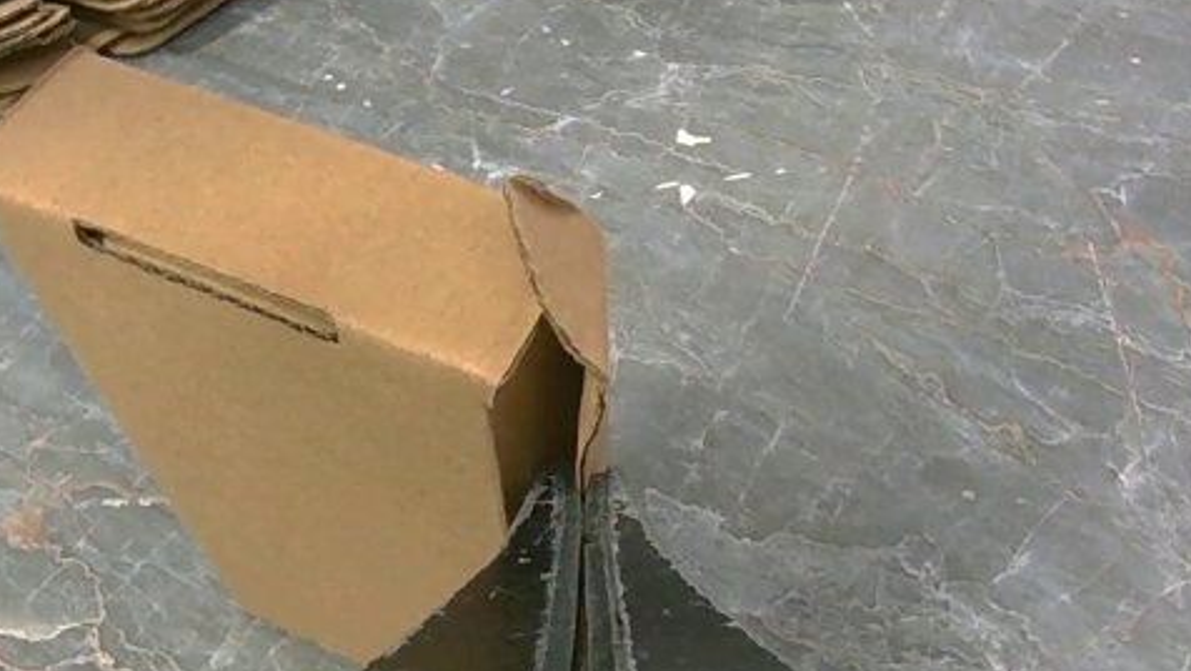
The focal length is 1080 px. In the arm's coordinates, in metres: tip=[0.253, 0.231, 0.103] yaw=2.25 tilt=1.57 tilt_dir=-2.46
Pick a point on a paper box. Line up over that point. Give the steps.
Paper box: pixel (324, 309)
Spot straight below the gripper: (583, 490)
Offset right in the image ≈ -0.029 m
Offset up in the image ≈ 0.003 m
Image right, in the arm's axes = (cos(yaw), sin(yaw)) = (cos(2.25), sin(2.25)) = (-0.628, 0.778)
Image up, in the arm's axes = (-sin(yaw), cos(yaw)) = (-0.778, -0.628)
Move = offset right × image right + offset up × image up = -0.029 × (-0.628, 0.778) + 0.003 × (-0.778, -0.628) = (0.016, -0.024) m
Goal = tip + move = (0.253, 0.231) + (0.016, -0.024) = (0.269, 0.207) m
Length of the move = √(0.016² + (-0.024)²) = 0.029 m
Lined up to begin with (within 0.02 m)? 0.029 ≥ 0.02, so no
